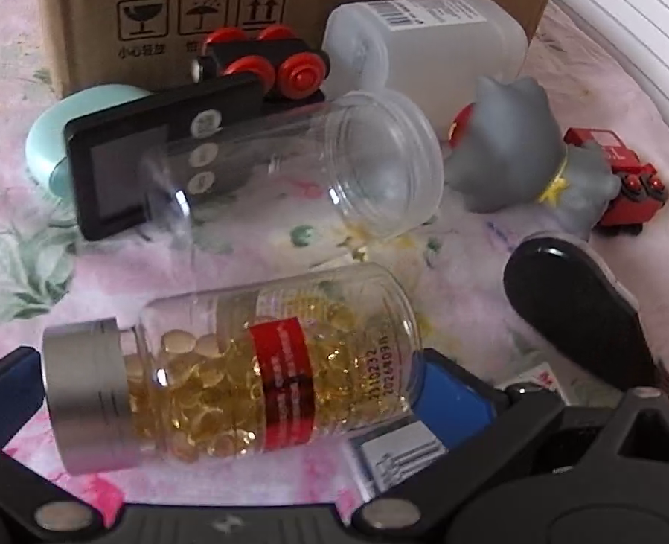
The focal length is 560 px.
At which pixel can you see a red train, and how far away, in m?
[629, 184], 0.227 m

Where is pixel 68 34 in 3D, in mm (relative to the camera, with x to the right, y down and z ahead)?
(-98, -90, 178)

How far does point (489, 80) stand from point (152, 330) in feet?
0.519

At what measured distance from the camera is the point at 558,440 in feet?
0.307

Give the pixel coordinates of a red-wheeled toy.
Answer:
[264,65]

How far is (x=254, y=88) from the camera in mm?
171

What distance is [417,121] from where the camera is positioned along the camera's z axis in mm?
179

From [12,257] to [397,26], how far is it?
0.527 ft

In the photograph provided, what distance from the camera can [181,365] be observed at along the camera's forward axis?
12.6 centimetres

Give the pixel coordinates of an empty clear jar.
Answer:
(309, 169)

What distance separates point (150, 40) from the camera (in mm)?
196

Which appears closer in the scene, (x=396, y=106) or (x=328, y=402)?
(x=328, y=402)

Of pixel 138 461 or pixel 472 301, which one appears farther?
pixel 472 301

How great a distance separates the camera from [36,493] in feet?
0.199

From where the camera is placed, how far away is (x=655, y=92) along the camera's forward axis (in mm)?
466

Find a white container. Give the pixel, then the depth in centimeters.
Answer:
(428, 50), 19.6 centimeters

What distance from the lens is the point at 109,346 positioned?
12.4 centimetres

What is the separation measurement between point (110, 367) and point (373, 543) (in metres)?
0.088

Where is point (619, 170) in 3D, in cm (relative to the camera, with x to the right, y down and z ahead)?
(13.8, -4.4, 23.7)

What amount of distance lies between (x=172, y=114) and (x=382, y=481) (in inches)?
4.85
